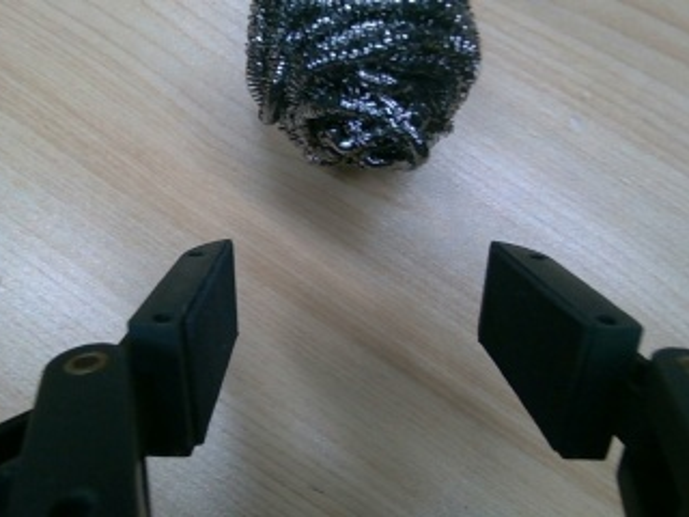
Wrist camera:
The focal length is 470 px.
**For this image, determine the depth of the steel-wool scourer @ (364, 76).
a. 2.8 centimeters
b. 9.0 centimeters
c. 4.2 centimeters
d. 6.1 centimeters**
b

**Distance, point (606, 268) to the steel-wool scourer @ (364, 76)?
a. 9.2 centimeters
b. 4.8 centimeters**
a

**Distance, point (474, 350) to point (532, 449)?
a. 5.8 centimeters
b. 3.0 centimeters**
b

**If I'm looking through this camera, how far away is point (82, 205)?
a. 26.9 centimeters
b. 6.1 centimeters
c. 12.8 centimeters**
c

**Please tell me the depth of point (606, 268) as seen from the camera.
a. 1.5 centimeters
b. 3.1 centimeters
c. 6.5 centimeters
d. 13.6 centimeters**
d

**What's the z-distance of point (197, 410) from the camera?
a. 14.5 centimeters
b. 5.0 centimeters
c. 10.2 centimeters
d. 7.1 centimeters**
d

